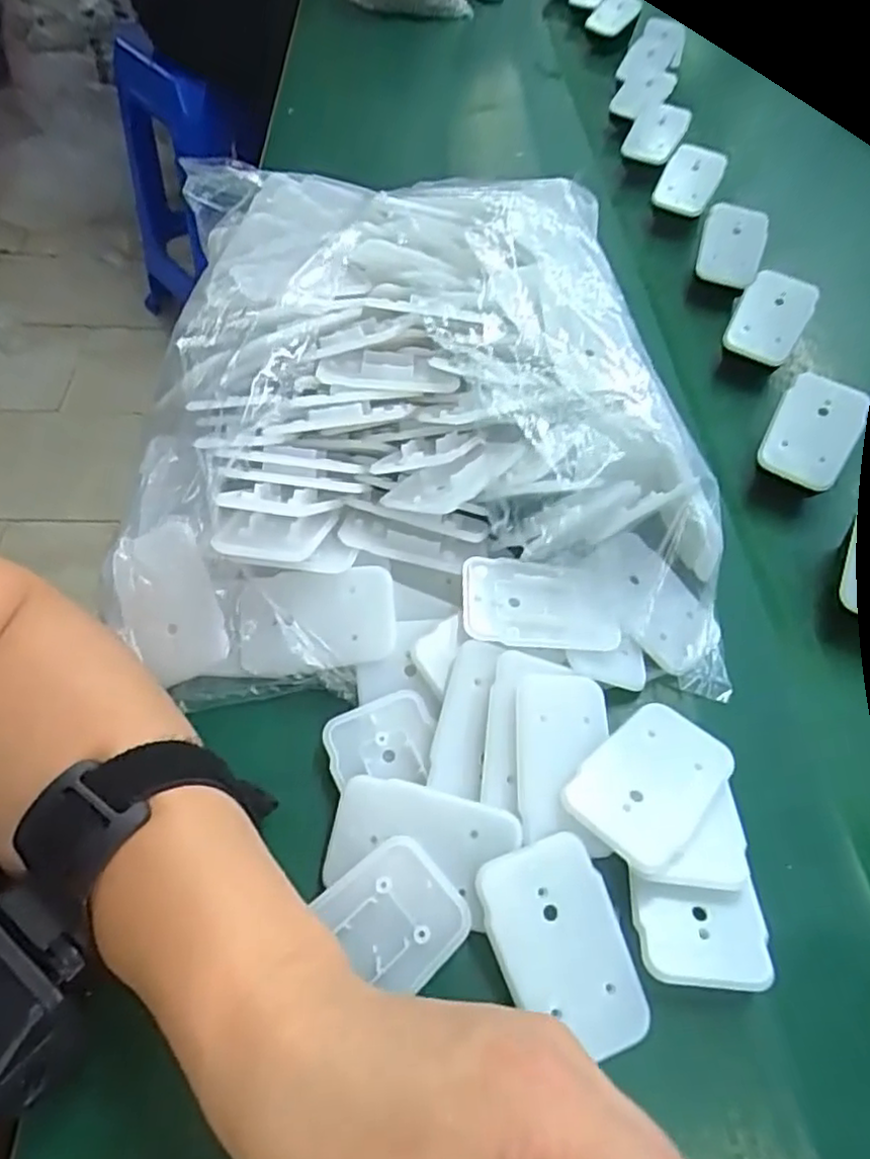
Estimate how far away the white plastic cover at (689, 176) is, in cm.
53.3
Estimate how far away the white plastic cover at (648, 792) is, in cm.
26.5
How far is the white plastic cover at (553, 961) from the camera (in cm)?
23.8
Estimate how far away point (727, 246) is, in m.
0.478
